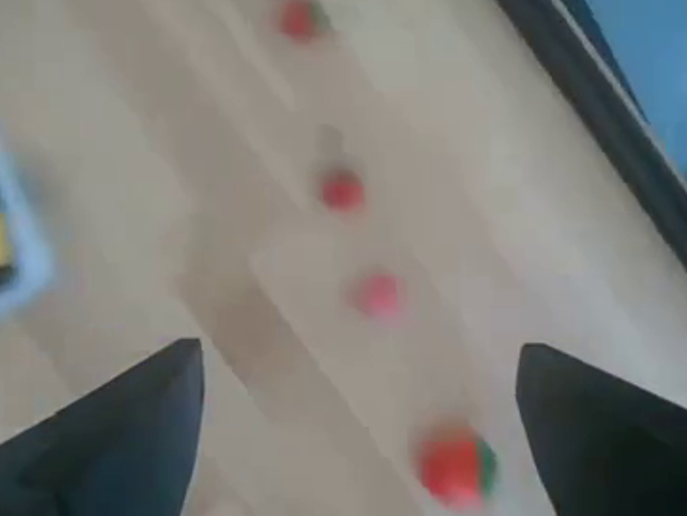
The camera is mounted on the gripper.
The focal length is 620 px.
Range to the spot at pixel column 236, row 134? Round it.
Around 41 centimetres
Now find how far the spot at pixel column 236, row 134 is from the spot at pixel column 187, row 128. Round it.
Around 3 centimetres
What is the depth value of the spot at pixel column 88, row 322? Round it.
Around 39 centimetres
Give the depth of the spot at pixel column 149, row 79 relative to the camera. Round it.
Around 40 centimetres
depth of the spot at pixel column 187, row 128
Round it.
Around 40 centimetres
